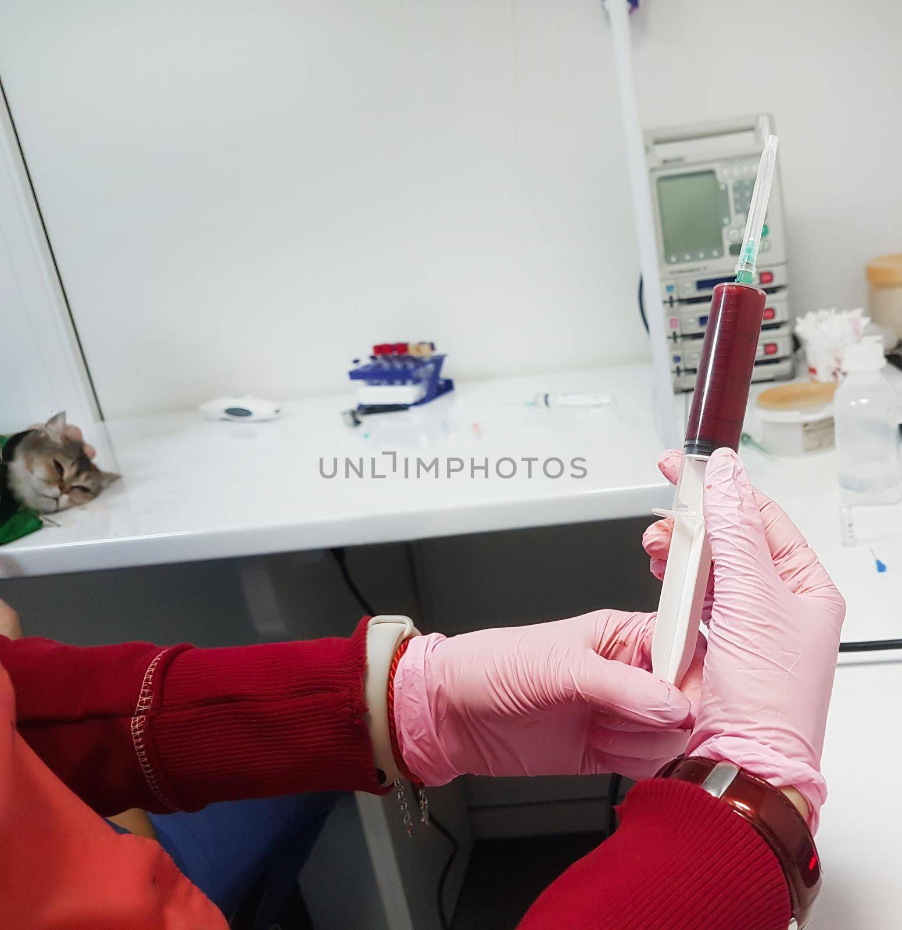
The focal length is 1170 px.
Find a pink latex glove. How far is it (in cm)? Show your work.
Pixel: (761, 633)
Edges: (727, 449), (813, 829)
Size in pixels = √((813 − 727)² + (829 − 449)²) = 390 px
Real size ≈ 14.8 cm
Distance = focal length × real size / size in pixels = 1170 × 14.8 / 390 = 44.4 cm
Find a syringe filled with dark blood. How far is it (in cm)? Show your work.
Pixel: (708, 437)
Edges: (663, 675), (771, 136)
Size in pixels = √((771 − 663)² + (675 − 136)²) = 550 px
Real size ≈ 22.3 cm
Distance = focal length × real size / size in pixels = 1170 × 22.3 / 550 = 47.4 cm
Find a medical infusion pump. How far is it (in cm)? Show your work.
Pixel: (714, 236)
Edges: (701, 123), (753, 379)
Size in pixels = √((753 − 701)² + (379 − 123)²) = 261 px
Real size ≈ 18.1 cm
Distance = focal length × real size / size in pixels = 1170 × 18.1 / 261 = 81.1 cm
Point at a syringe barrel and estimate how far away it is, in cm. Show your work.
Pixel: (725, 369)
Edges: (707, 455), (742, 286)
Size in pixels = √((742 − 707)² + (455 − 286)²) = 173 px
Real size ≈ 7.0 cm
Distance = focal length × real size / size in pixels = 1170 × 7.0 / 173 = 47.3 cm
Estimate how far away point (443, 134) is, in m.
0.90
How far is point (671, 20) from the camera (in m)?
0.84
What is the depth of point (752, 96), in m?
0.85
